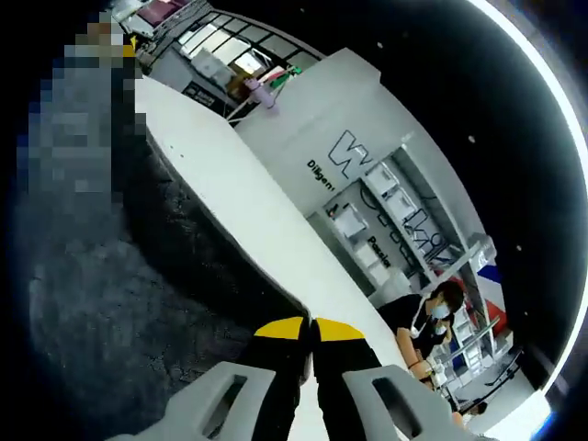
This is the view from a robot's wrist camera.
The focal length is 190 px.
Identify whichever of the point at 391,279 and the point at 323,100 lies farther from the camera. the point at 323,100
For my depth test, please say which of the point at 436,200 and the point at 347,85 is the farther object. the point at 347,85
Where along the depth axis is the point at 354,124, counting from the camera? around 227 cm
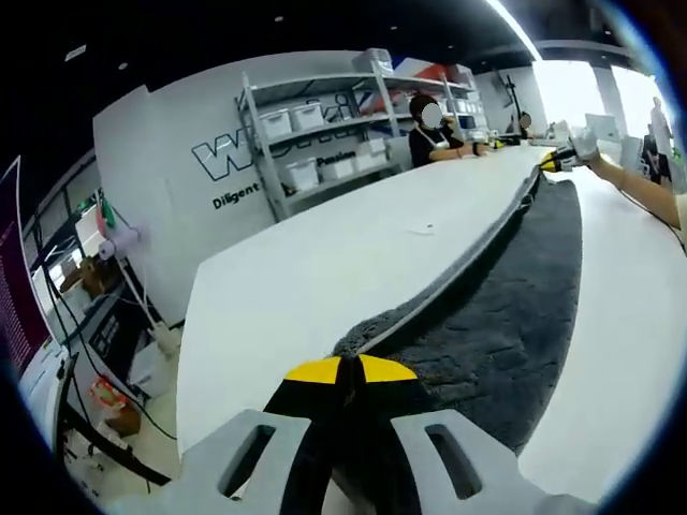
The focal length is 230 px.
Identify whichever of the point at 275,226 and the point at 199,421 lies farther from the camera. the point at 275,226
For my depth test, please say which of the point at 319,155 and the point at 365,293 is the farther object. the point at 319,155
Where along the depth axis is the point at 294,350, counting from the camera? around 23 cm
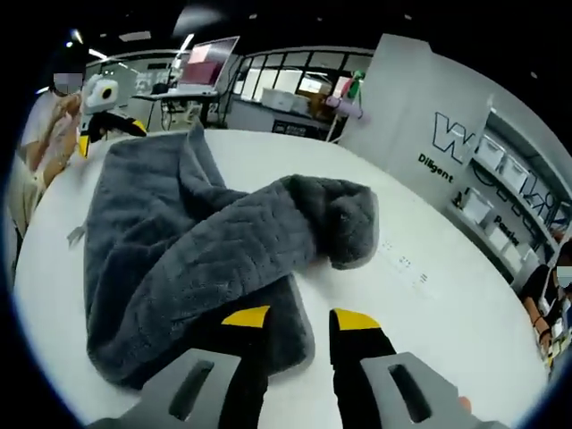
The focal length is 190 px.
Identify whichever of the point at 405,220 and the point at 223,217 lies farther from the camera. the point at 405,220
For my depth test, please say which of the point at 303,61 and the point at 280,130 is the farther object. the point at 303,61
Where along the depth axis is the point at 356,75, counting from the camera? around 173 cm
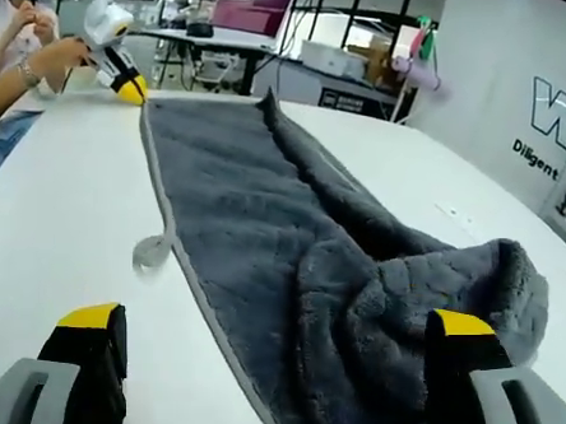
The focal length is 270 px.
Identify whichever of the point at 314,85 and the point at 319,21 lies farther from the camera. the point at 319,21
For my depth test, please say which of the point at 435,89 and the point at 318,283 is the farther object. the point at 435,89
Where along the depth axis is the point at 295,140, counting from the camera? around 34 cm
